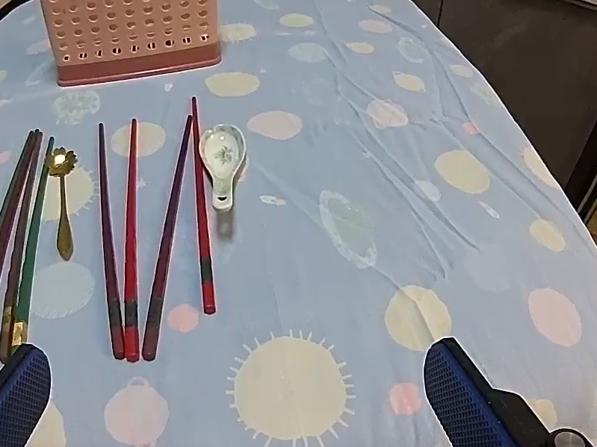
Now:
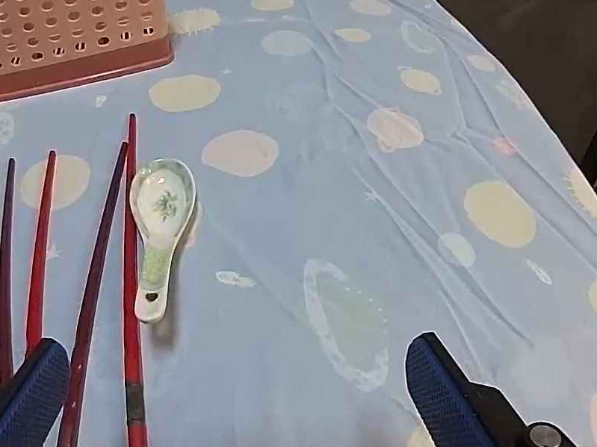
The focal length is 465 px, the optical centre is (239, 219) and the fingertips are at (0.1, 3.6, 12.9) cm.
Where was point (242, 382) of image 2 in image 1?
[278, 259]
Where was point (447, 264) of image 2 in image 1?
[419, 198]
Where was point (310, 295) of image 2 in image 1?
[324, 210]
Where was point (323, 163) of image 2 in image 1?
[333, 132]
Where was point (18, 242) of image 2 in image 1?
[112, 176]
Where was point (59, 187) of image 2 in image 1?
[142, 142]
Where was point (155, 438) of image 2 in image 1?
[219, 292]
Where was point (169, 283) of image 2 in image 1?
[228, 201]
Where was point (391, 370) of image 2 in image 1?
[378, 257]
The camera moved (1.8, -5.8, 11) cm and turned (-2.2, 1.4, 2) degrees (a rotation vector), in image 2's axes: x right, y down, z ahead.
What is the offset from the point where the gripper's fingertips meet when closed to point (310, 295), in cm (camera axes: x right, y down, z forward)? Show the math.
Match in image 1: (324, 210)
Lens distortion: small
Without the rotation = (324, 210) rotated by (2.2, -1.4, -2) degrees = (312, 189)
Shift in y = 189 − 295 = -106 px
Pixels from centre = 189 − 219 = -30 px
Depth = (focal length × move down − pixels from centre × move ahead) / shift = (465 × (-5.8) − (-30) × 11) / (-106) = (-2697 − (-330)) / (-106) = -2367 / (-106) = 22.3 cm
Right of the camera = (x − centre x) × depth / focal length = (310 − 239) × 22.3 / 465 = 3.4 cm
Down from the camera = (y − centre y) × depth / focal length = (295 − 219) × 22.3 / 465 = 3.6 cm
From the fingertips = (right, down, depth) − fingertips = (3.4, 3.6, 22.3) − (0.1, 3.6, 12.9) = (3.3, 0.0, 9.4) cm
Between the fingers? no
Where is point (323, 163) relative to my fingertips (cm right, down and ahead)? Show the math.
Match in image 1: (333, 132)
Lens distortion: small
Without the rotation = (333, 132) rotated by (2.2, -1.4, -2) degrees = (319, 111)
Shift in y = 111 − 163 = -52 px
Pixels from centre = 111 − 219 = -108 px
Depth = (focal length × move down − pixels from centre × move ahead) / shift = (465 × (-5.8) − (-108) × 11) / (-52) = (-2697 − (-1188)) / (-52) = -1509 / (-52) = 29.0 cm
Right of the camera = (x − centre x) × depth / focal length = (323 − 239) × 29.0 / 465 = 5.2 cm
Down from the camera = (y − centre y) × depth / focal length = (163 − 219) × 29.0 / 465 = -3.5 cm
From the fingertips = (right, down, depth) − fingertips = (5.2, -3.5, 29.0) − (0.1, 3.6, 12.9) = (5.1, -7.1, 16.1) cm
Between the fingers? no
